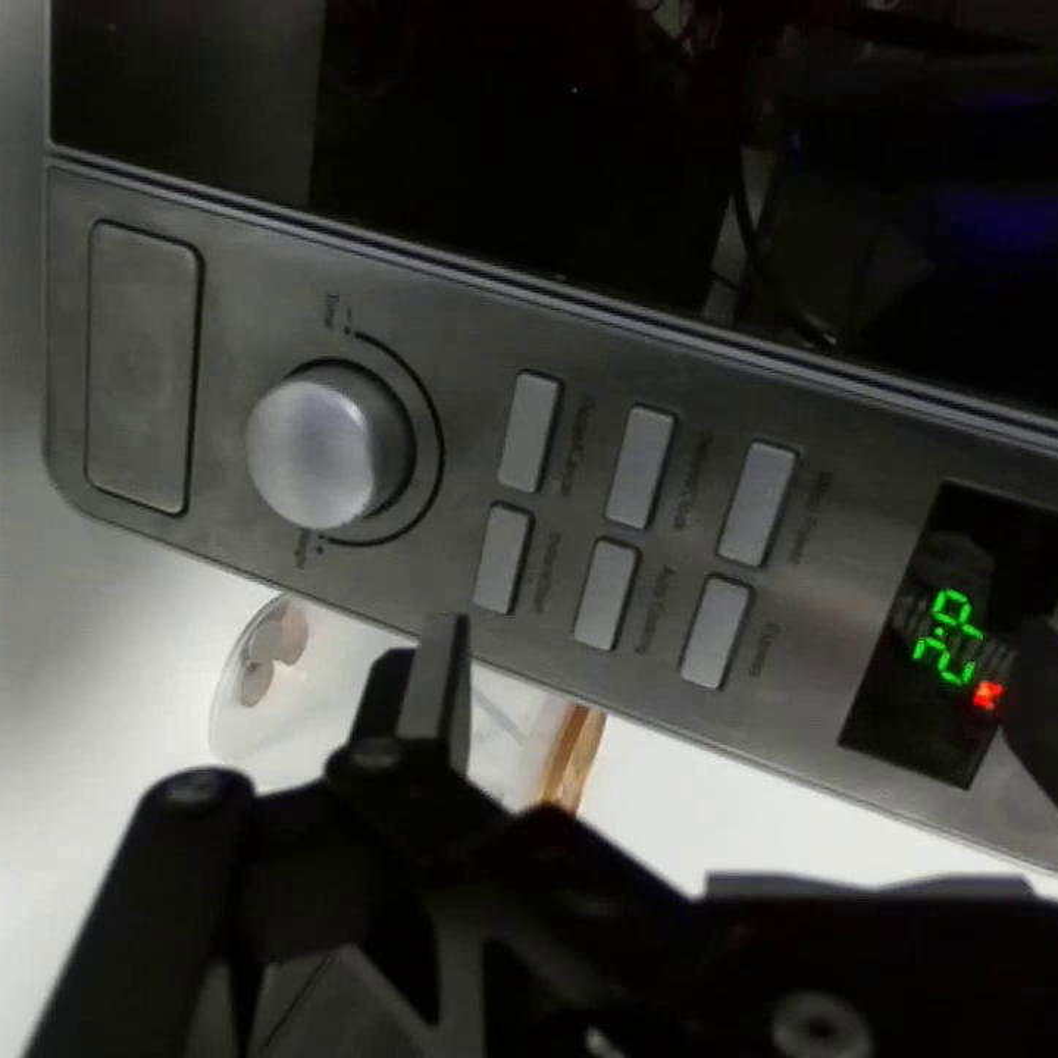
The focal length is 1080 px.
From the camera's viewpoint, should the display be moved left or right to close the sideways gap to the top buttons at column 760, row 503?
left
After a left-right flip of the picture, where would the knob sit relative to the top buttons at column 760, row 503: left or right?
right
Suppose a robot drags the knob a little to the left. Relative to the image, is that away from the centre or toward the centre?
away from the centre
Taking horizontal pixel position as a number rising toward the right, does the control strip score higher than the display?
no
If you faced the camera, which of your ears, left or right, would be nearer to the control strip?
left
